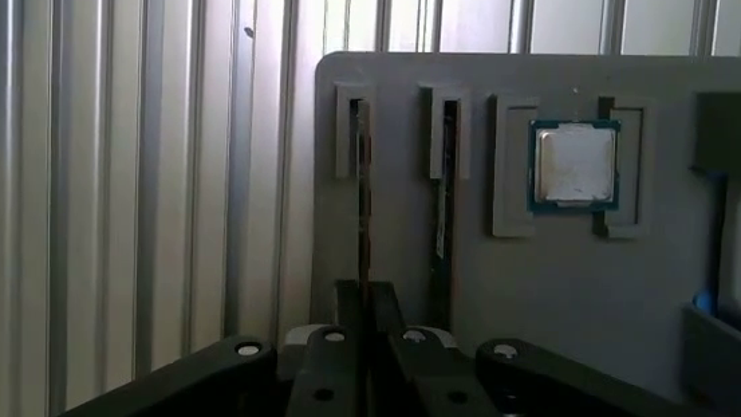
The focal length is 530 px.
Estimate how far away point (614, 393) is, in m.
0.086
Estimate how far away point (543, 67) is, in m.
0.218
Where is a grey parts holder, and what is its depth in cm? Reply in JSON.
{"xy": [592, 287], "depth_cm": 22.5}
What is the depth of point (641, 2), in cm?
22.3
